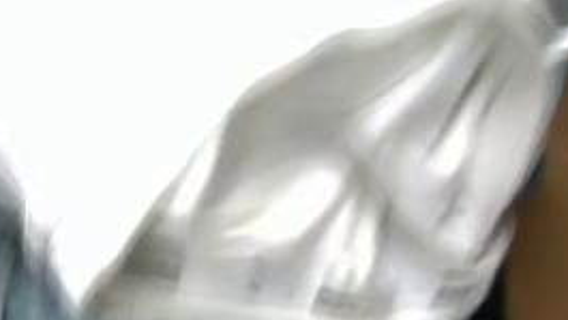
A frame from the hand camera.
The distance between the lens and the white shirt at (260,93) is 210 millimeters.
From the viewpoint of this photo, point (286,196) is 222 millimeters away.
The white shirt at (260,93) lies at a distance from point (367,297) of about 79 millimeters.
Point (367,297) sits 235 millimeters from the camera.
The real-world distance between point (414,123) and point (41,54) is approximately 118 millimeters.
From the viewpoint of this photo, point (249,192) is 217 millimeters away.
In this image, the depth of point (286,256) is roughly 220 millimeters.
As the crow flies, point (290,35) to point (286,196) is 49 millimeters.
